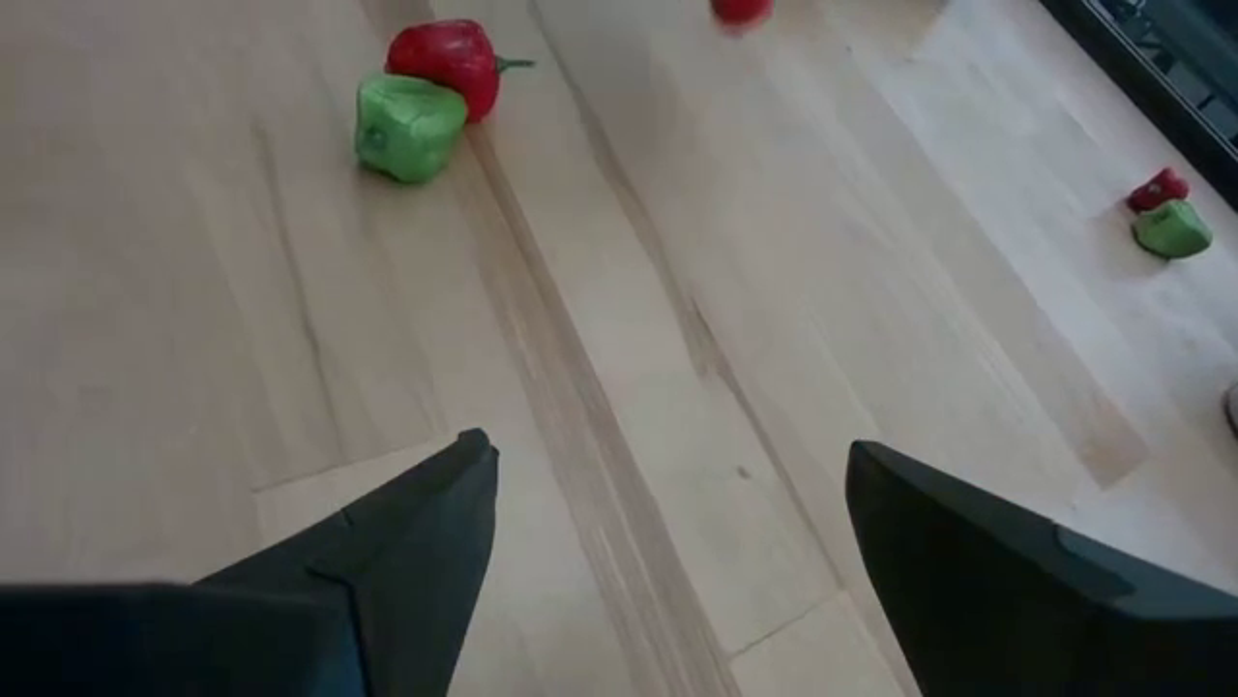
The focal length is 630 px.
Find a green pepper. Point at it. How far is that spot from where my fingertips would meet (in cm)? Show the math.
Where the fingertips would meet: pixel (684, 459), depth: about 10.9 cm
Green pepper: pixel (411, 113), depth: about 18.3 cm
Forward = object depth - fingertip depth = 18.3 - 10.9 = 7.4 cm
Right of the fingertips: about -7.3 cm
Down from the fingertips: about -8.9 cm
Distance = sqrt(forward^2 + right^2 + down^2) = sqrt(7.4^2 + (-7.3)^2 + (-8.9)^2) = 13.7 cm
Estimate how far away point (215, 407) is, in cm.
14.7
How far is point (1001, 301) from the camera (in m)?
0.287
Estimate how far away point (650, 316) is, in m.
0.208
